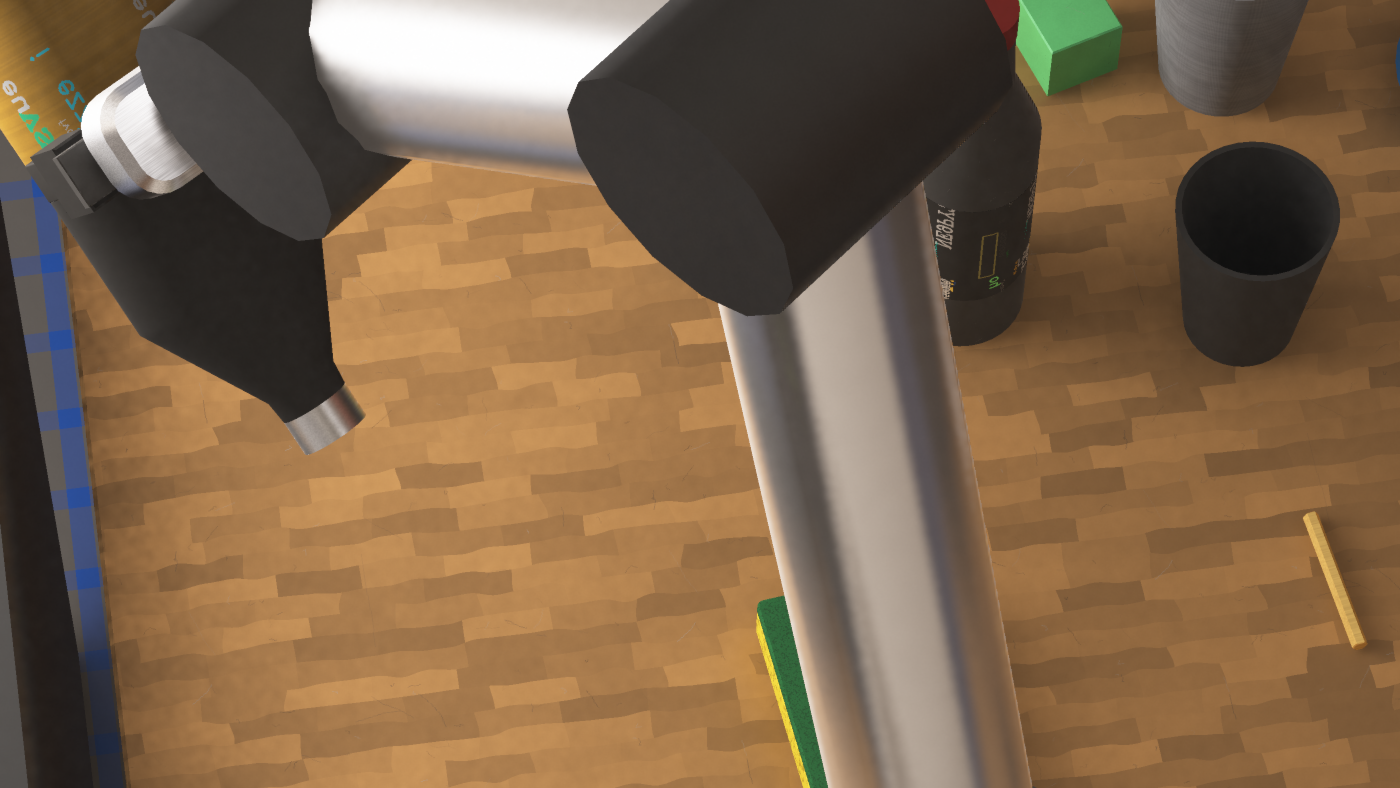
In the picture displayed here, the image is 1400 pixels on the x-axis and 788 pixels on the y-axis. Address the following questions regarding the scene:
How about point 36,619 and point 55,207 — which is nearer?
point 55,207

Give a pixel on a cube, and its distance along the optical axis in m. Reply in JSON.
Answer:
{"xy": [1068, 41], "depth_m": 2.732}

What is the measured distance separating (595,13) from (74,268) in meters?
0.779

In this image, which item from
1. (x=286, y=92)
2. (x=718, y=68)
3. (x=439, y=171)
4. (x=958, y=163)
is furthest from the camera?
(x=439, y=171)

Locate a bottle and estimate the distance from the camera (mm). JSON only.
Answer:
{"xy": [182, 236], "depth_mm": 2352}

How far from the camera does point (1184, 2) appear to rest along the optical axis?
267.3 cm

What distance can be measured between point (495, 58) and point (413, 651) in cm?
64.3

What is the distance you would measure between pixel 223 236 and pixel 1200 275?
1.617ft

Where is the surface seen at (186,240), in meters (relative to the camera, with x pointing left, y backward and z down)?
(0.206, -2.352, -0.061)

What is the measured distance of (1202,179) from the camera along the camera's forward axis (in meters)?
2.641

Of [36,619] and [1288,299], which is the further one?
[36,619]

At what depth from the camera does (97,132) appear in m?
2.255

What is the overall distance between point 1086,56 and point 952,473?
2.339ft

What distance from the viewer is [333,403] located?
2398 millimetres

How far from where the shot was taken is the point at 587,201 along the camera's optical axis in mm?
2728

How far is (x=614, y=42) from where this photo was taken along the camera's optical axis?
1958mm

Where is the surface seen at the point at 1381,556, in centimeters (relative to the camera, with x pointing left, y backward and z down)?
(-30.6, -263.7, 7.3)

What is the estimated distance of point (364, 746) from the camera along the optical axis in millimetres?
2583

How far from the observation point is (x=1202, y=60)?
271.0 centimetres
